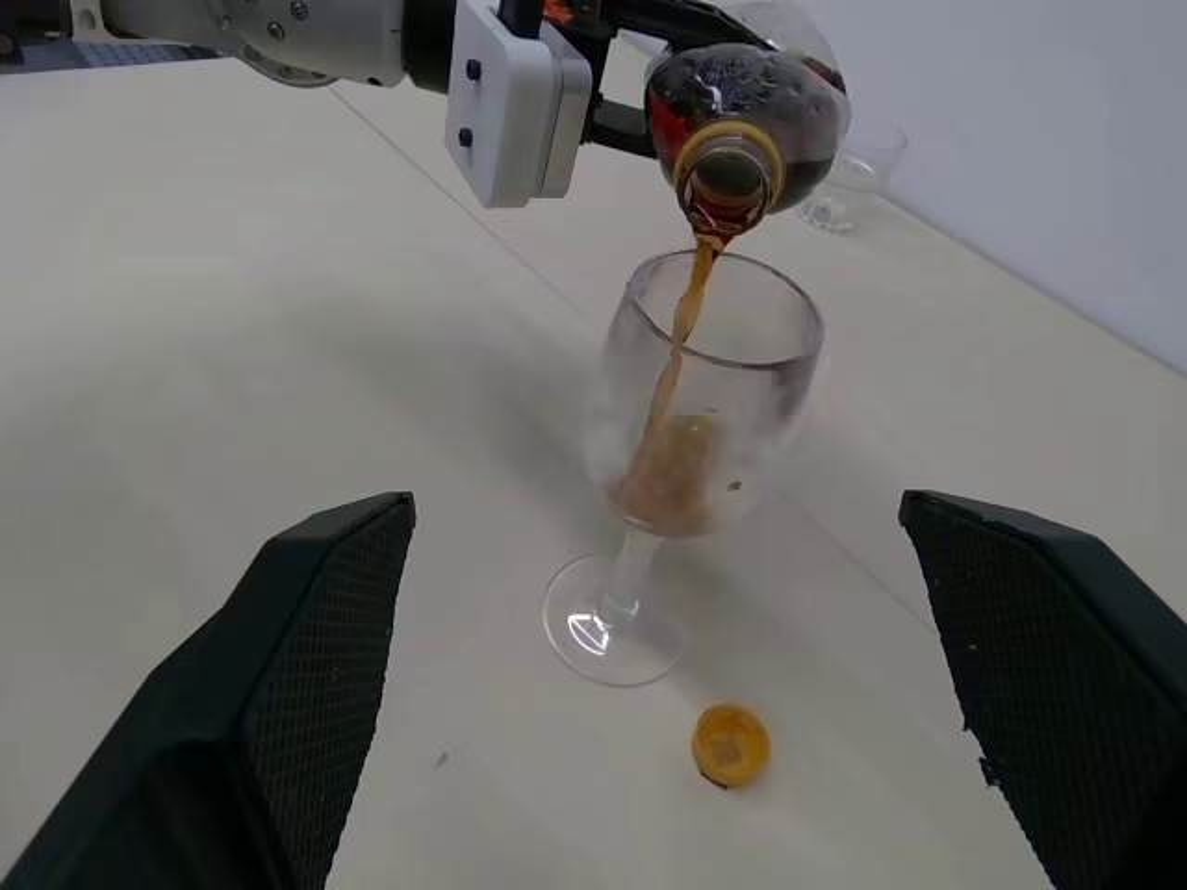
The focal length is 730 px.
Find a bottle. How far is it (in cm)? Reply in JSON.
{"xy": [748, 121], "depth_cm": 19.5}
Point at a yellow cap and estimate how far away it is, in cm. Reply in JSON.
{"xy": [731, 742], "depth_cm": 28.8}
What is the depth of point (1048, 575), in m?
0.072
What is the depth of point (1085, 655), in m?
0.067
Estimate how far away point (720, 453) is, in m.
0.213
